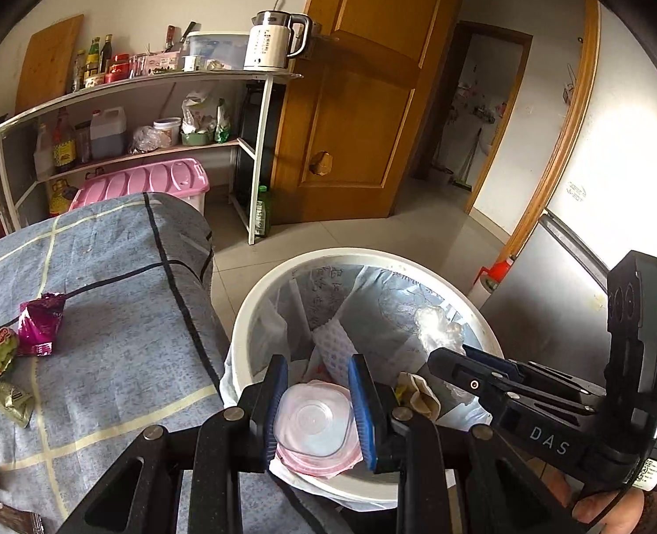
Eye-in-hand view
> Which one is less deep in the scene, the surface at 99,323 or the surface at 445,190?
The surface at 99,323.
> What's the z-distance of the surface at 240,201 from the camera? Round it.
1.3 metres.
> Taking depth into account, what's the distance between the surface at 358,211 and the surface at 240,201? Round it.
0.7 metres.
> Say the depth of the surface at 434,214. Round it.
2.0 metres.
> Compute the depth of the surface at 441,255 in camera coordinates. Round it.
1.5 metres.
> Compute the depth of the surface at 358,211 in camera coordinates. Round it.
1.5 metres.
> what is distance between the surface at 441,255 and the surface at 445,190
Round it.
1.6 metres.
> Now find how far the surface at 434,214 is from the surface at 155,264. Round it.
2.1 metres.
